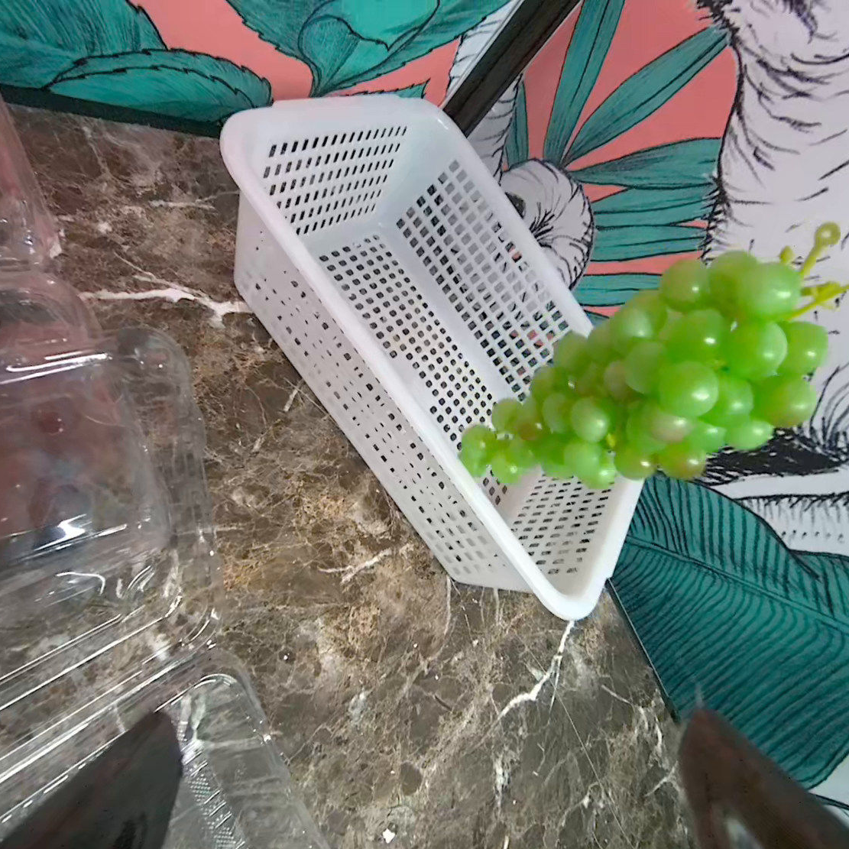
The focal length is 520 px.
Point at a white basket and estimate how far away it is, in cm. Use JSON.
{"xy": [403, 288], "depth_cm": 48.2}
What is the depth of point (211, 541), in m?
0.297
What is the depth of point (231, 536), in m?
0.306
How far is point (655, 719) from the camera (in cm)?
49.2
